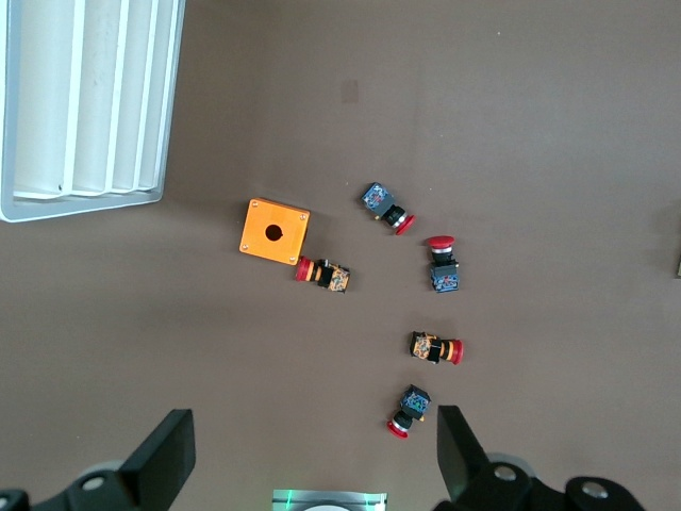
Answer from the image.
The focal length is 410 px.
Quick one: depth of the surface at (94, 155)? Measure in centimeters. The surface at (94, 155) sits about 41.8 centimeters away.
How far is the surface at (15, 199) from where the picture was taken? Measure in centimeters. Estimated at 34.4 centimeters.
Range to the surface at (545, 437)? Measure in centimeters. It's about 68.3 centimeters away.
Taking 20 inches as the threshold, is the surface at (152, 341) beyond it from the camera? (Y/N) Y
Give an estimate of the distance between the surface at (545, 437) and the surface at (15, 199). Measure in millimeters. 782 millimeters or so.
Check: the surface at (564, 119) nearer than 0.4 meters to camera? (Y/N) N
